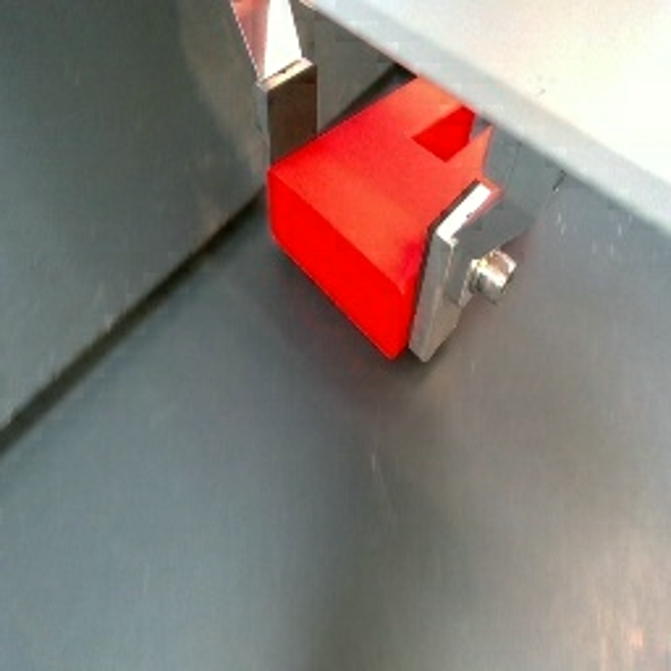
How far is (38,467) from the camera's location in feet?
0.39

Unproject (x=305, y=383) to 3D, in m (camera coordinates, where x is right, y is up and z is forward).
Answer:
(-0.007, -0.011, 0.134)

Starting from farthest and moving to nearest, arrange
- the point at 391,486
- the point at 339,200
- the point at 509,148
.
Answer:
1. the point at 339,200
2. the point at 391,486
3. the point at 509,148

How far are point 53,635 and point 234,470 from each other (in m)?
0.05

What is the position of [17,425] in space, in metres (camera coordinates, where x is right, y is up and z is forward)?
(-0.092, -0.020, 0.121)

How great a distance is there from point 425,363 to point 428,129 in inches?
3.26

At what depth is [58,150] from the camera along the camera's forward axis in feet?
0.42

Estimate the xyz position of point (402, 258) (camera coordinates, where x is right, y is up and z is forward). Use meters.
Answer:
(0.023, 0.019, 0.128)

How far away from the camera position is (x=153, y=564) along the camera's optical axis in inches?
4.14

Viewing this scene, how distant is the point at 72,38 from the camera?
132mm

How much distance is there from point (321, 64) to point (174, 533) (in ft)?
0.56

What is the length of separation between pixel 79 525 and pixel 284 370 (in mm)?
66

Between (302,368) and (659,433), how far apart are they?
0.11 metres

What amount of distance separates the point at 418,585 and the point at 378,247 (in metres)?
0.07

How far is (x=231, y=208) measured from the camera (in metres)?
0.16

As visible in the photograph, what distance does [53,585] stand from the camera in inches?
4.03

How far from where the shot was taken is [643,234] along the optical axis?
0.569 feet

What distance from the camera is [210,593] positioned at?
10.2 cm

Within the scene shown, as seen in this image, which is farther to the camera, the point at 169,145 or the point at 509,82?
the point at 169,145

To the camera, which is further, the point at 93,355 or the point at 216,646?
the point at 93,355

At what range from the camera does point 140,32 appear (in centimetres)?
14.6

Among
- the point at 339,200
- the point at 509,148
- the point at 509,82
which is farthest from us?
the point at 339,200

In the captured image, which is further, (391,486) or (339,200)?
(339,200)
